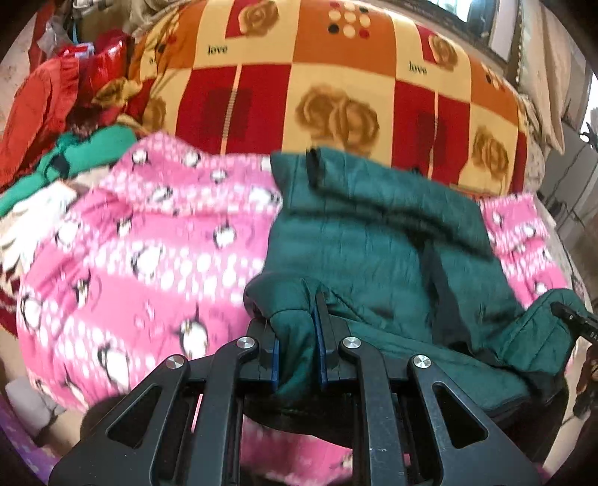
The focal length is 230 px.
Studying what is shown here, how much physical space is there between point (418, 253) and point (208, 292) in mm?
291

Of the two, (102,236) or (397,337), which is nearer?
(397,337)

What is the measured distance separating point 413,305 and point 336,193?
7.05 inches

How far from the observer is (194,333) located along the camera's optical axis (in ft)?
0.690

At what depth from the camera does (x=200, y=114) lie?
1.511 ft

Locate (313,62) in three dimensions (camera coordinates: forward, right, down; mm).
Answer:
(425, 42, -437)

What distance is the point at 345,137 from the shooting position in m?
0.486

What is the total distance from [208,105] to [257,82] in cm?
13.2

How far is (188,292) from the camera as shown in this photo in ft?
0.786

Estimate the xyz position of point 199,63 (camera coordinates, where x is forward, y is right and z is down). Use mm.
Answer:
(422, -250, -473)

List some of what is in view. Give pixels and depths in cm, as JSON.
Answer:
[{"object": "green puffer jacket", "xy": [373, 239], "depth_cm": 30.8}]

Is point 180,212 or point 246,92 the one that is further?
point 246,92

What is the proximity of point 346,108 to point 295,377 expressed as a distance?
1.785 ft

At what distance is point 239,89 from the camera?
45.6 cm

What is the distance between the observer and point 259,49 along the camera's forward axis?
41.1 centimetres

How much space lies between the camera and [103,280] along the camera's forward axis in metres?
0.222

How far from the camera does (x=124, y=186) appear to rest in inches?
12.39

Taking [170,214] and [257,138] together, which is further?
[257,138]
